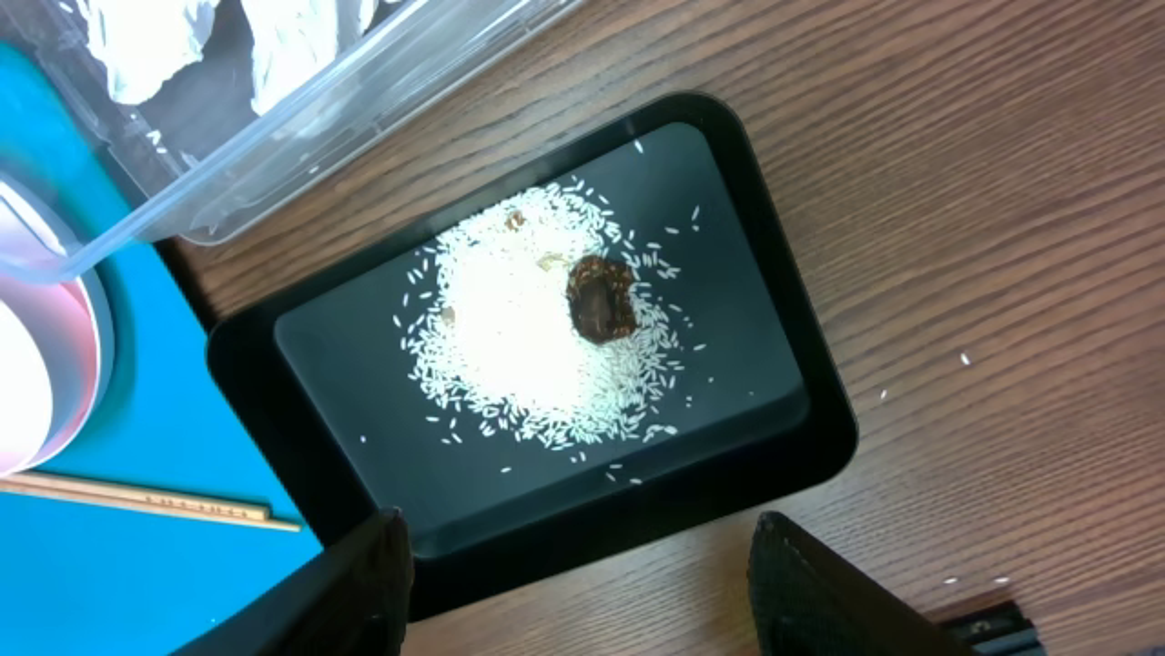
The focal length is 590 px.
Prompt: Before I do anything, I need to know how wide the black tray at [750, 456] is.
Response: 19.7 cm

